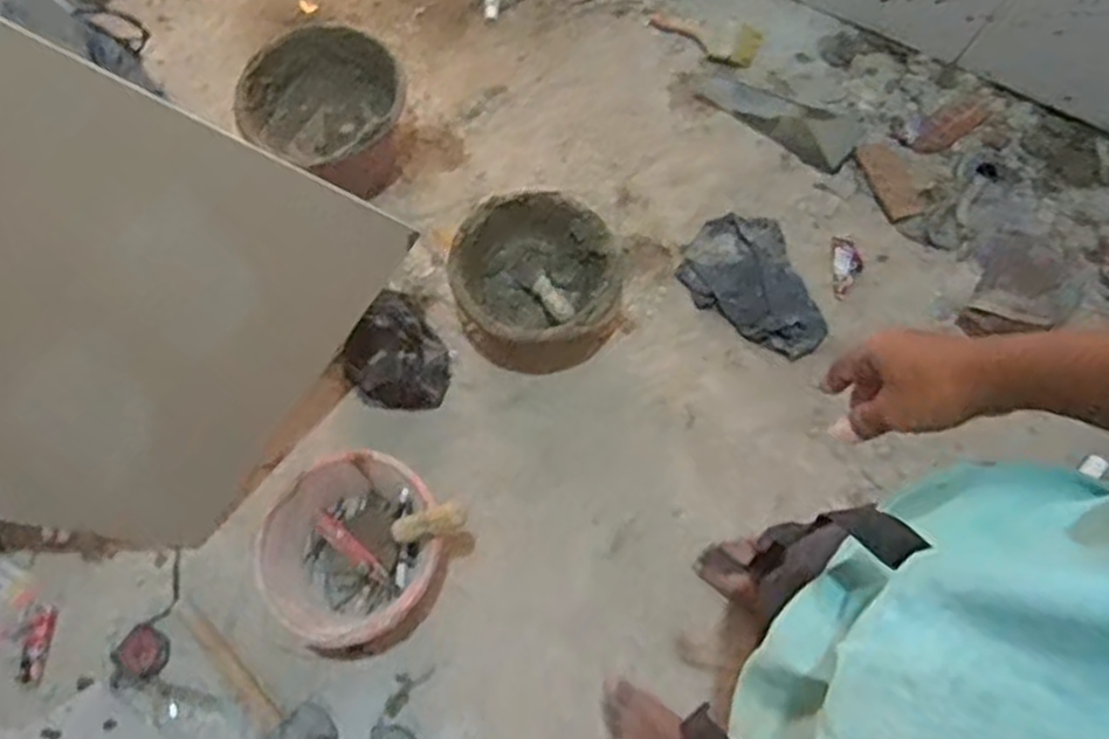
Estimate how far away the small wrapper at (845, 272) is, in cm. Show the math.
Opposite edges: (841, 238), (843, 298)
Physical size: about 10.1 cm
Size in the image = sqrt((843 - 841)^2 + (298 - 238)^2) = 60 px
Focal length: about 840 px
Depth = focal length * physical size / size in the image = 840 * 10.1 / 60 = 141.4 cm
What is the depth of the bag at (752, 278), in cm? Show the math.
Opposite edges: (723, 215), (793, 360)
Physical size: about 26.7 cm
Size in the image = sqrt((793 - 723)^2 + (360 - 215)^2) = 161 px
Depth = focal length * physical size / size in the image = 840 * 26.7 / 161 = 139.3 cm
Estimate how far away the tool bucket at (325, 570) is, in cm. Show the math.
Opposite edges: (346, 452), (346, 655)
Physical size: about 28.7 cm
Size in the image = 655 - 452 = 203 px
Depth = focal length * physical size / size in the image = 840 * 28.7 / 203 = 118.8 cm
